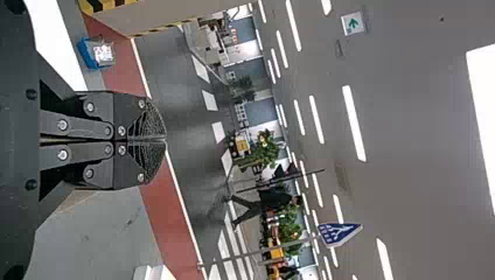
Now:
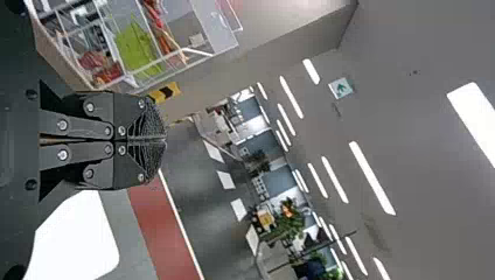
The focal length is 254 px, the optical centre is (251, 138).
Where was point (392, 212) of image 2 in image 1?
[364, 159]
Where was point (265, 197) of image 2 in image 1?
[244, 125]
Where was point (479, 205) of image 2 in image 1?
[447, 166]
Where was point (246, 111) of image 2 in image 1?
[241, 32]
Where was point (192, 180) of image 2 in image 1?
[176, 94]
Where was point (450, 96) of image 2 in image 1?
[468, 55]
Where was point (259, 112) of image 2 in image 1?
[254, 36]
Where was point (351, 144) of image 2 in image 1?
[345, 87]
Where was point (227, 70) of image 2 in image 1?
out of view
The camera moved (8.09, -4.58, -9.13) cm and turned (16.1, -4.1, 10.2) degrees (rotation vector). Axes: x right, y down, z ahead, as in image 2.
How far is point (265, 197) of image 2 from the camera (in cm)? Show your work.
Match in image 1: (244, 125)
Lens distortion: small
Without the rotation = (244, 125) rotated by (-16.1, 4.1, -10.2) degrees = (267, 197)
Disparity in x = 267 - 265 = 2 px, too small to triangulate
Estimated depth ≈ 1515.8 cm
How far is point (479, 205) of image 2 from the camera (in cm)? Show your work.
Match in image 1: (447, 166)
Lens distortion: small
Without the rotation = (447, 166) rotated by (-16.1, 4.1, -10.2) degrees = (499, 204)
Disparity in x = 499 - 479 = 20 px
Pixels from centre = 499 - 251 = 248 px
Depth = (focal length * move right - pixels from centre * move ahead) / disparity = (254 * 8.09 - 248 * (-9.13)) / 20 = (2054.86 - (-2264.24)) / 20 = 4319.1 / 20 = 216.0 cm
